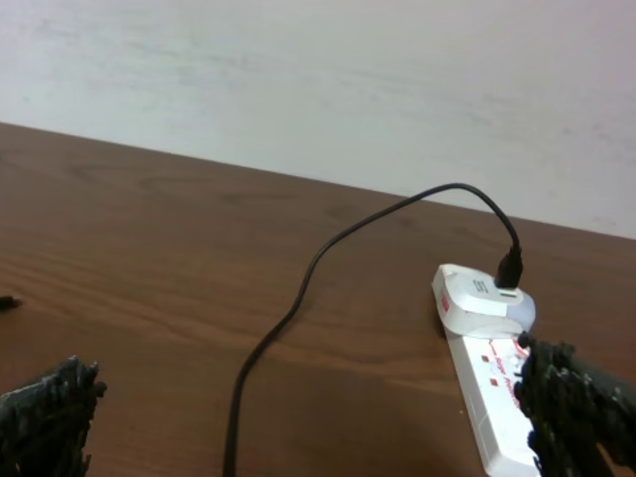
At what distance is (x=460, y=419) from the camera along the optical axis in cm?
29.6

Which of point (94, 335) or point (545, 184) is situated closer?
point (94, 335)

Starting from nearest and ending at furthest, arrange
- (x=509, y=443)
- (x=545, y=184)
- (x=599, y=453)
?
(x=599, y=453) → (x=509, y=443) → (x=545, y=184)

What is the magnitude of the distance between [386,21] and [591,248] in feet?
1.23

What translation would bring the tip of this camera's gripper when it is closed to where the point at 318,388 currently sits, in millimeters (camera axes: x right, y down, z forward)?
(6, 70, 203)

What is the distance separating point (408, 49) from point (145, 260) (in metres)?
0.39

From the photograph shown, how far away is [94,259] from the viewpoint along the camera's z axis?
1.245 feet

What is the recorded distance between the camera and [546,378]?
8.8 cm

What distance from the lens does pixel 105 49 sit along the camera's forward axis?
1.775 feet

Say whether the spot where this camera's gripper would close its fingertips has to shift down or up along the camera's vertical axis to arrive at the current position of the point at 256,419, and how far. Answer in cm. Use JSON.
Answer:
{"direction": "down", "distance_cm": 8.0}

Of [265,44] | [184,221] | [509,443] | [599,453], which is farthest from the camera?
[265,44]

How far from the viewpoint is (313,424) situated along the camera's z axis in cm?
27.4

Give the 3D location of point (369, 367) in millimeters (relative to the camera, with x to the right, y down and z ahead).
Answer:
(37, 96, 322)

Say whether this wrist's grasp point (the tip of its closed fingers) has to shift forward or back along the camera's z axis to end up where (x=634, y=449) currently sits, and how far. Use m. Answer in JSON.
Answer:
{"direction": "back", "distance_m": 0.027}

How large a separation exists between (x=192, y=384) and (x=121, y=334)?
7.3 centimetres

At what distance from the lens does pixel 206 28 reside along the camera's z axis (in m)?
0.52

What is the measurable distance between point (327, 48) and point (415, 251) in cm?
27.1

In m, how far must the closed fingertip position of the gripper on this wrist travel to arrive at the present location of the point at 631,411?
0.06

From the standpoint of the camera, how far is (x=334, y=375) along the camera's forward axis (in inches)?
12.24

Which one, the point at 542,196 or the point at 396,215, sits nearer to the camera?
the point at 396,215

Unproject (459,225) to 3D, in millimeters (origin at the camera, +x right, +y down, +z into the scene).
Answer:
(175, -16, 546)

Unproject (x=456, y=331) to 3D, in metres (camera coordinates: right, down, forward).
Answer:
(0.104, 0.071, 0.331)

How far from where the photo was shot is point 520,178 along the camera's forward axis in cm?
60.0

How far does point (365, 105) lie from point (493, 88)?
0.518 feet

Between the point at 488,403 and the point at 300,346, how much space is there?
134 millimetres

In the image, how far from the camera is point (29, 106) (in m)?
0.59

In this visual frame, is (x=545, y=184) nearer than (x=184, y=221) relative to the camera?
No
